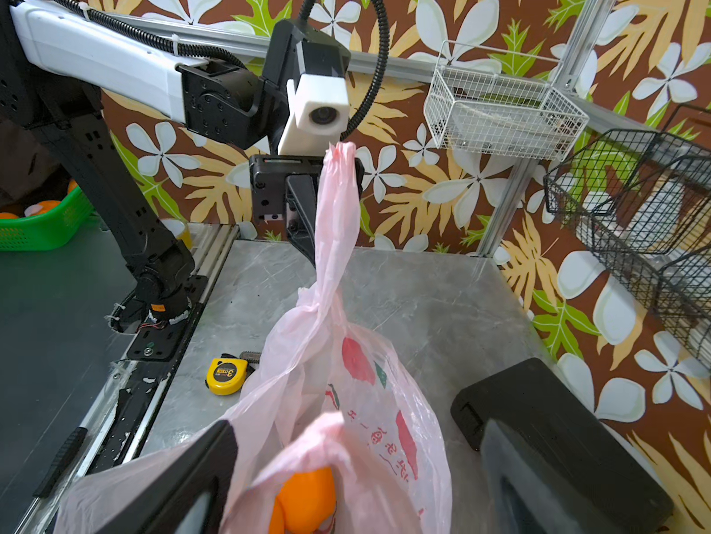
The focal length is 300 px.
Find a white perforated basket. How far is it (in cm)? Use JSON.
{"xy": [485, 99], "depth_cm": 64.4}
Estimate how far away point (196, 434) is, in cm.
43.9
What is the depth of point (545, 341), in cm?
67.7
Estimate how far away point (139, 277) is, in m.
0.49
